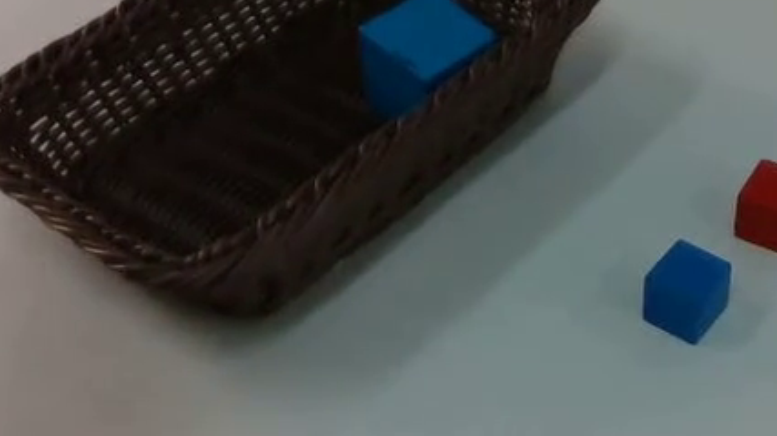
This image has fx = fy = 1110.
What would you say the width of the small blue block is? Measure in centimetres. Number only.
3.9

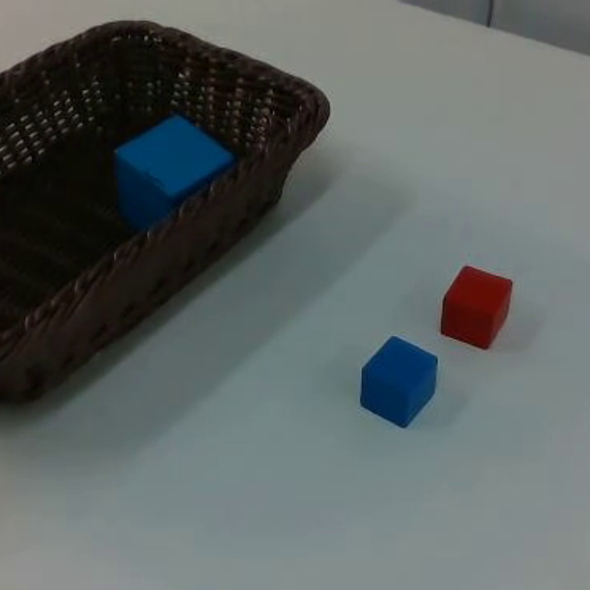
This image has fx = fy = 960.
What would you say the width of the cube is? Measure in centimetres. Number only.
6.6

